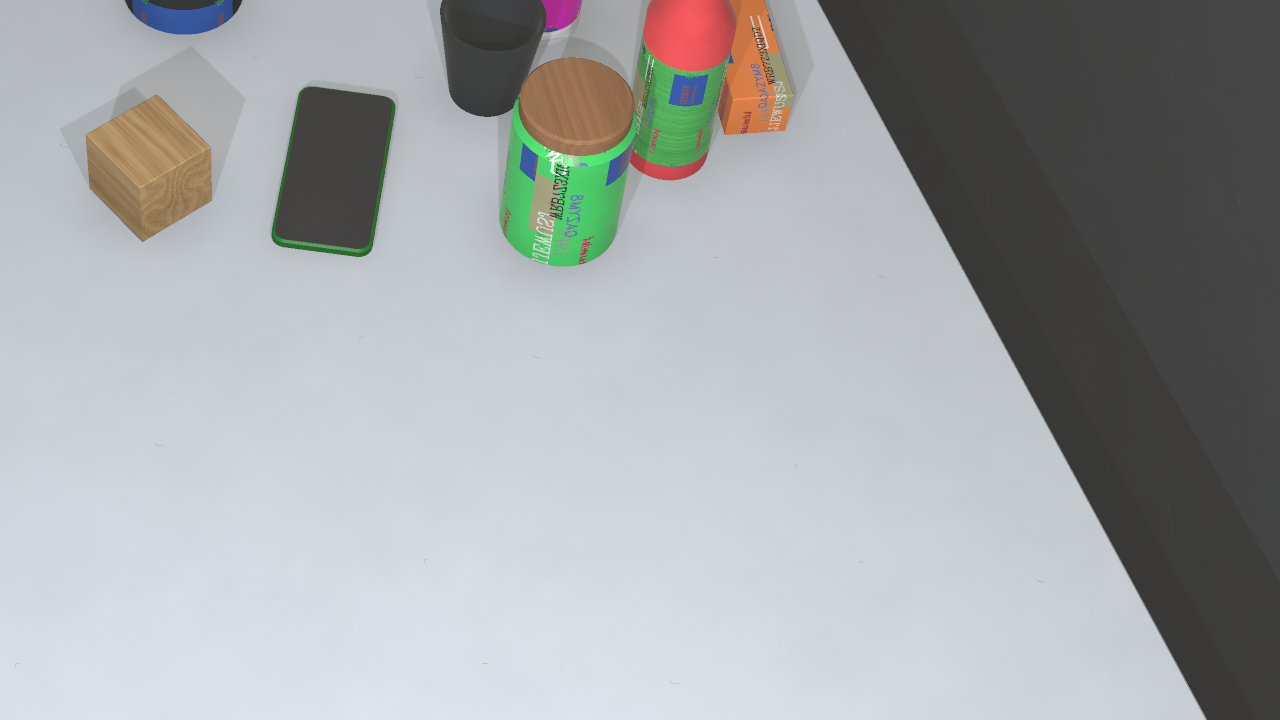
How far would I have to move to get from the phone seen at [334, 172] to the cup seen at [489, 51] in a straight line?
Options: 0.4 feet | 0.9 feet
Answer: 0.4 feet
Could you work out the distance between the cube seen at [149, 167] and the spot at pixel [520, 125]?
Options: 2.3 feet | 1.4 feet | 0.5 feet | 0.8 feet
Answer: 0.8 feet
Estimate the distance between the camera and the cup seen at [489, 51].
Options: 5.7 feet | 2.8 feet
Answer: 5.7 feet
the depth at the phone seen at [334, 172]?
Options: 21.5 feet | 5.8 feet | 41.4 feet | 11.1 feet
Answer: 5.8 feet
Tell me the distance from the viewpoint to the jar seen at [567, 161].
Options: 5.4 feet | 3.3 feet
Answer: 5.4 feet
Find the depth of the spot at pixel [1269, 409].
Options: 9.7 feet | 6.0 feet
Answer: 6.0 feet
